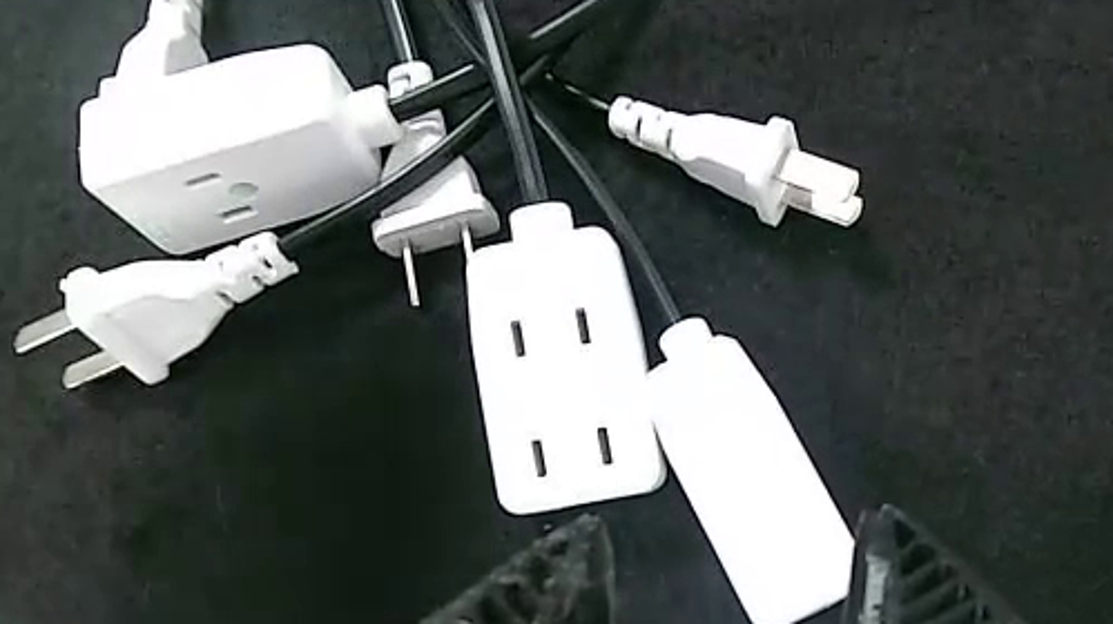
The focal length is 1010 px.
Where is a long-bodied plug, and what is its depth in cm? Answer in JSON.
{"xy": [741, 152], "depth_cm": 18.6}
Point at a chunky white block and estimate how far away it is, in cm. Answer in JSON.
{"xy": [215, 132], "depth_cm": 18.6}
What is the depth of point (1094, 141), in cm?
19.9
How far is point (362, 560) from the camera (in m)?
0.194
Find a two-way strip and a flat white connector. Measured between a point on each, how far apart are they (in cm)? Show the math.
Two-way strip: at (567, 366), depth ≈ 17.6 cm
Flat white connector: at (741, 469), depth ≈ 16.5 cm
Offset across the image ≈ 3.4 cm
Depth offset = 17.6 - 16.5 = 1.1 cm
Total distance = √(offset across the image² + depth offset²) = √(3.4² + 1.1²) = 3.6 cm
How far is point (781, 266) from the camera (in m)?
0.199
